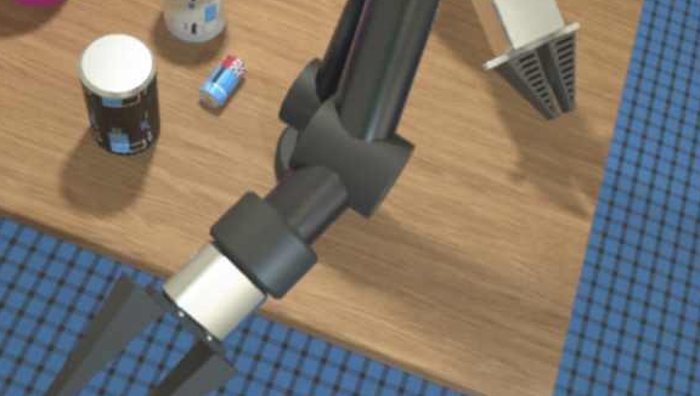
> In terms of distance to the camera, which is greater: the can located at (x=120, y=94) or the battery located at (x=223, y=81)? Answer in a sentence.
The battery is further.
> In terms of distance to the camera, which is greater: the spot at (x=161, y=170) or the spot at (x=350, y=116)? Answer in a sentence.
The spot at (x=161, y=170) is further.
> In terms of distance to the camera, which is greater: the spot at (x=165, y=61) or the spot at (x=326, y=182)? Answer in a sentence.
The spot at (x=165, y=61) is further.
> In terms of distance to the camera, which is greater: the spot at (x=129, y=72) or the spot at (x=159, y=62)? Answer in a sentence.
The spot at (x=159, y=62) is further.
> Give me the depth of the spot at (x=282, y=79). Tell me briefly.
Estimated at 935 mm.
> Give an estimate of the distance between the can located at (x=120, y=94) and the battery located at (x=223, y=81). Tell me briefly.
Straight line: 149 mm.
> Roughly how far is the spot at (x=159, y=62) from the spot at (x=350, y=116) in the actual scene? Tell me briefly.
Best guess: 361 mm.
